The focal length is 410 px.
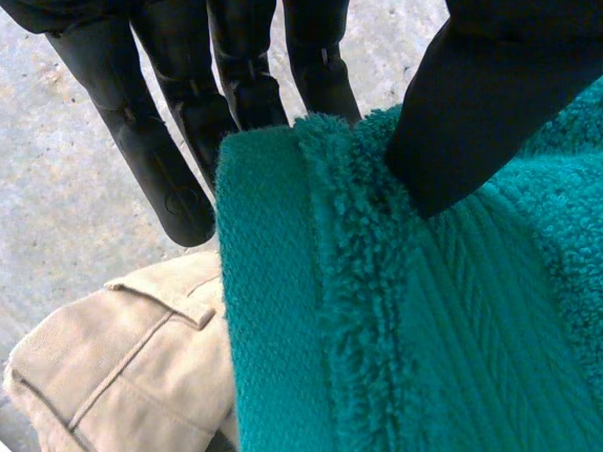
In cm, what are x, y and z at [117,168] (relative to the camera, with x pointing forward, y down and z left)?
(50.9, -7.1, 22.8)

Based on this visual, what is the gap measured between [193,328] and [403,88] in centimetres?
49.7

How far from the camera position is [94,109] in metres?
0.501

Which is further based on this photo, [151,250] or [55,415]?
[151,250]

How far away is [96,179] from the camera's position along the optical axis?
50.5 centimetres

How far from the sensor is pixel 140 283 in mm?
200

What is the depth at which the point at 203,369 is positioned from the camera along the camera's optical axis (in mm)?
175

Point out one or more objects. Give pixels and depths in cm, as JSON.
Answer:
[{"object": "beige garment", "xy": [119, 368], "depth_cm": 16.5}]

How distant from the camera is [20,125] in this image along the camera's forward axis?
19.10 inches

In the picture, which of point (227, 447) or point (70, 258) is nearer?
point (227, 447)

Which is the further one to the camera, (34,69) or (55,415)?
(34,69)

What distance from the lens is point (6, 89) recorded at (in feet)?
1.574

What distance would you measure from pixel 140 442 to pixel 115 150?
424mm

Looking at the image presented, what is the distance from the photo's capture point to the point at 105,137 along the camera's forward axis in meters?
0.505

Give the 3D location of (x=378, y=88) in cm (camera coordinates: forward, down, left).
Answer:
(57.0, -18.8, -10.6)

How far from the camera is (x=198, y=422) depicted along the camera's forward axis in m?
0.168

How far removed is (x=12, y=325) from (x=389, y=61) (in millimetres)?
593

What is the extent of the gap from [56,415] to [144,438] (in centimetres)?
3.6
